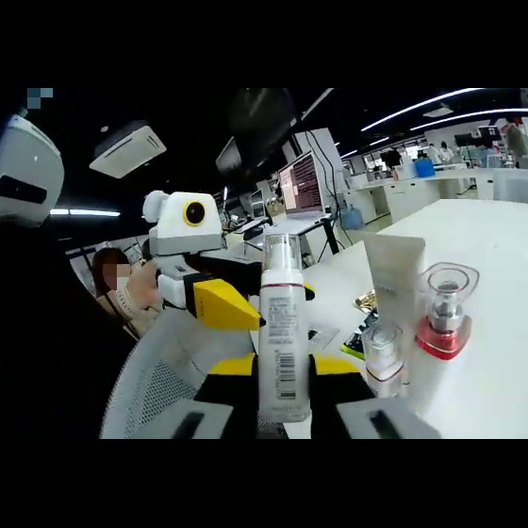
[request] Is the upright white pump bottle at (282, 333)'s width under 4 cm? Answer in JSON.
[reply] {"answer": true}
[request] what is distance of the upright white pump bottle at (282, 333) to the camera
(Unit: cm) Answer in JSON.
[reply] {"answer_cm": 10.5}
